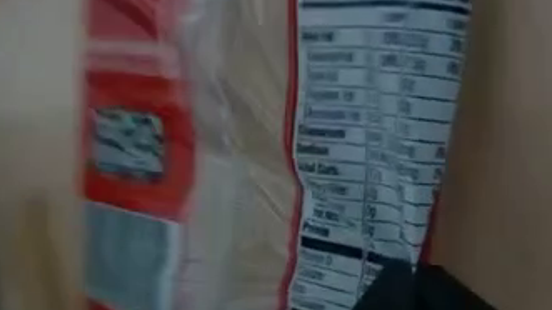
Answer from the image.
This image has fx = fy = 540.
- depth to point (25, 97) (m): 0.192
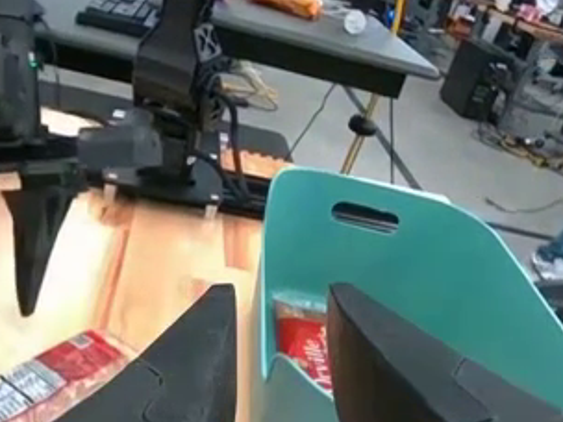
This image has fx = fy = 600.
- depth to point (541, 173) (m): 4.091
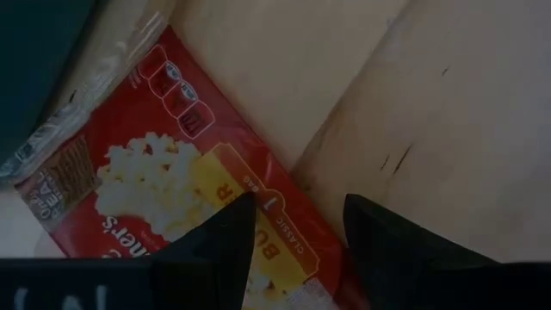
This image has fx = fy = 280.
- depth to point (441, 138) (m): 0.100
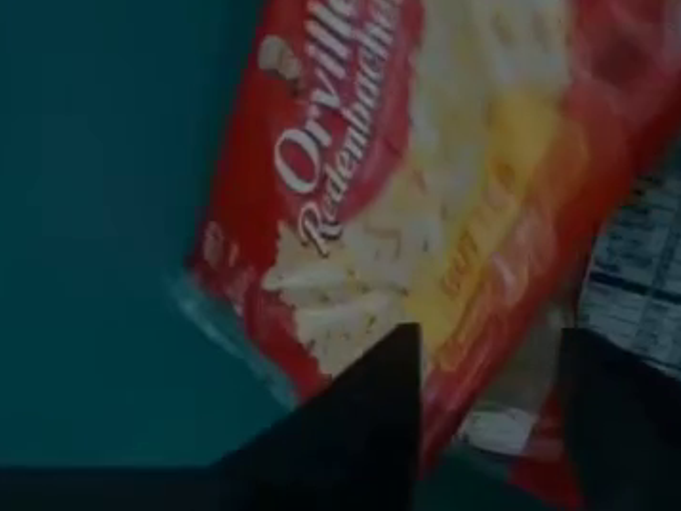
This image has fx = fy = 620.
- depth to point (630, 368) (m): 0.080
